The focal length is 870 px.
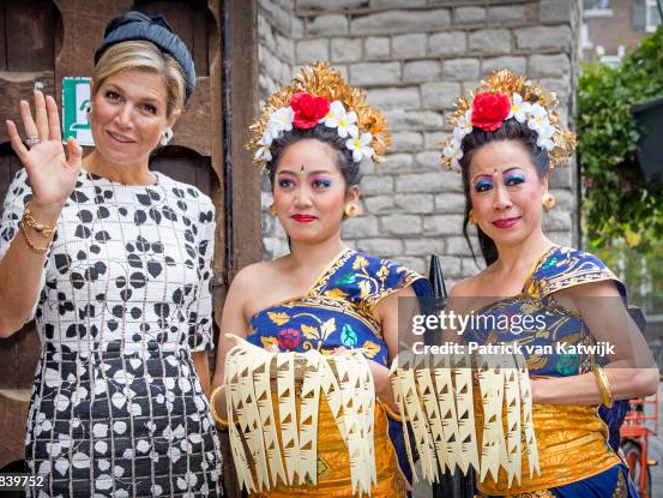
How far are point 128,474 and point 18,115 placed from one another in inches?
70.1

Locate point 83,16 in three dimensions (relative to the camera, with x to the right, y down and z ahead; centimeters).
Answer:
(-104, -97, 363)

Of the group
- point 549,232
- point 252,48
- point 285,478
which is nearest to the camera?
point 285,478

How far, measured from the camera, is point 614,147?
655 cm

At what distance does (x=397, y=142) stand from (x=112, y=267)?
11.0 ft

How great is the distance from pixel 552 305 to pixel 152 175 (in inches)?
50.0

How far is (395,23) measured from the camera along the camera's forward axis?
5590 millimetres

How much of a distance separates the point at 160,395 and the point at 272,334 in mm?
396

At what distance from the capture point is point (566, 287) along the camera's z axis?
91.3 inches

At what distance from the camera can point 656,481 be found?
816cm

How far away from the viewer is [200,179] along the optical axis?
3959 mm

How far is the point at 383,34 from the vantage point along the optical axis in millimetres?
5582

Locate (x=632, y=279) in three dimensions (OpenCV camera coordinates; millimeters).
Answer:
(8905, 887, 25697)

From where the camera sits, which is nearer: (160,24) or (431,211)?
(160,24)

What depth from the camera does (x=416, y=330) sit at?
2.42 m

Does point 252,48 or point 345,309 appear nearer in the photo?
point 345,309

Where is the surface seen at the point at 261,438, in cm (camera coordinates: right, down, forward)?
(-18, 48, 220)

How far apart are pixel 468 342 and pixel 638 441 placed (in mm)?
5127

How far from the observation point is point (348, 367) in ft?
7.22

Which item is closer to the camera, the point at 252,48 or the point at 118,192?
the point at 118,192

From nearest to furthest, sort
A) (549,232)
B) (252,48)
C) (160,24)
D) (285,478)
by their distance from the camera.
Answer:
(285,478)
(160,24)
(252,48)
(549,232)

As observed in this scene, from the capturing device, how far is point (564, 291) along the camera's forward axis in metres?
2.34

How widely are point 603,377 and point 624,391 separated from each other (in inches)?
2.7
